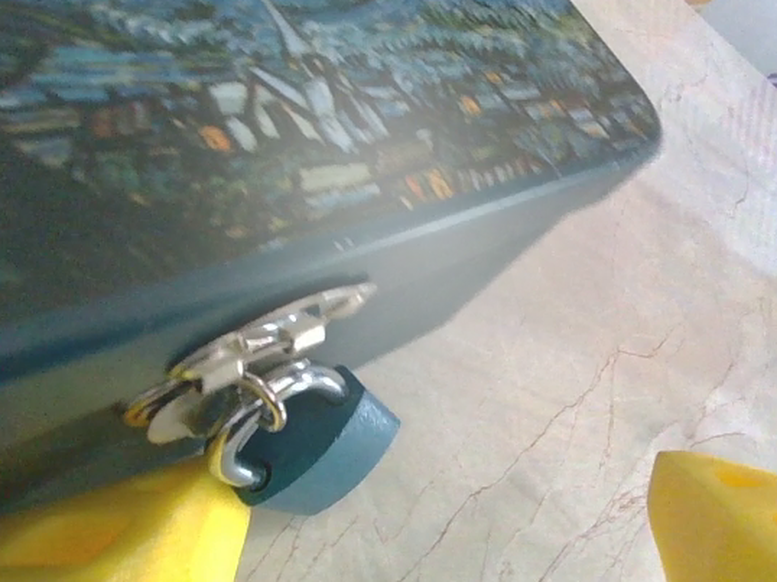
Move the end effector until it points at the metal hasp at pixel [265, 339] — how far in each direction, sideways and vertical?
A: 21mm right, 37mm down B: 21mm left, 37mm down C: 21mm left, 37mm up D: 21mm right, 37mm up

C

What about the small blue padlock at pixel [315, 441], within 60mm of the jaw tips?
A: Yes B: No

A

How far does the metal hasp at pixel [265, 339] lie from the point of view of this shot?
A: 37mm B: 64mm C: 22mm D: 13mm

B

